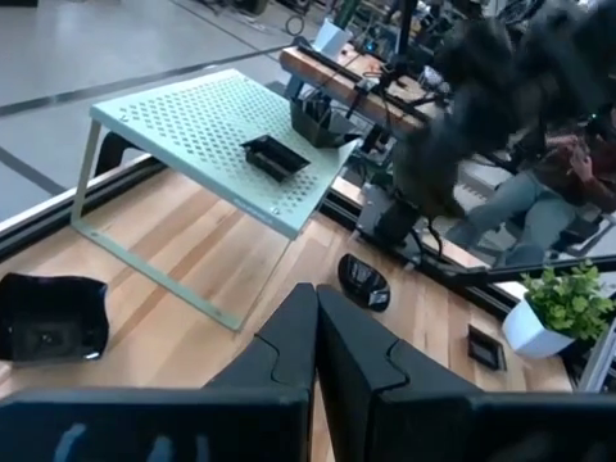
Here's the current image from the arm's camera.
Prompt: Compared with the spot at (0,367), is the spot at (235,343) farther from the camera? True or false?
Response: True

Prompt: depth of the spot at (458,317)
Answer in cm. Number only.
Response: 69.5

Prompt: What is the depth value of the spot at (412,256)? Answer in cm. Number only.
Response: 73.9

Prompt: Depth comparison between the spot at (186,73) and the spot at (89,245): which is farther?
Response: spot at (186,73)

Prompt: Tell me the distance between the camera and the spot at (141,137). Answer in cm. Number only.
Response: 38.1

